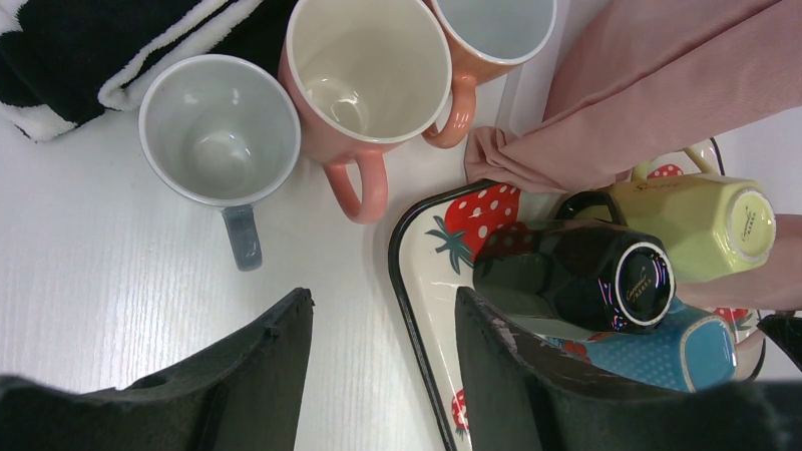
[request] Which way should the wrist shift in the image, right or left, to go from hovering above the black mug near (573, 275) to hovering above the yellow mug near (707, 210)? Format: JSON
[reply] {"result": "right"}
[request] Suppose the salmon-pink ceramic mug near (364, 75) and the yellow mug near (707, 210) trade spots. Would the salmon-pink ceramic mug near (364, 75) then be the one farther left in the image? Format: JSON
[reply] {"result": "no"}
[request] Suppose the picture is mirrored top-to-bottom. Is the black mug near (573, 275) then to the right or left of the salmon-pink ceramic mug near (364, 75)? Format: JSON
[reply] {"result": "right"}
